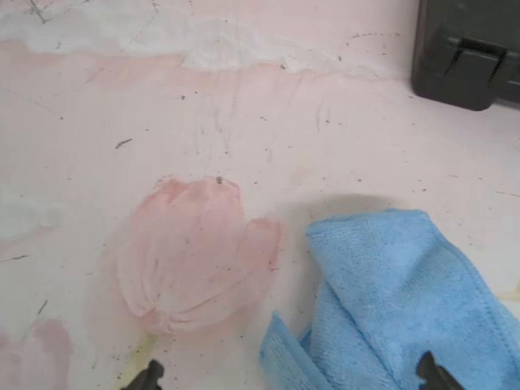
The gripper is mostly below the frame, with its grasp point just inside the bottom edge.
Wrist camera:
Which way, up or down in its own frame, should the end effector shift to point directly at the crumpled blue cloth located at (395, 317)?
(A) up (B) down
(B)

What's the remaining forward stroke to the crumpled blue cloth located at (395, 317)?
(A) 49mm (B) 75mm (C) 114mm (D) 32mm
(B)

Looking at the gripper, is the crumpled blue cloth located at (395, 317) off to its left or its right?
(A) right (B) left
(A)

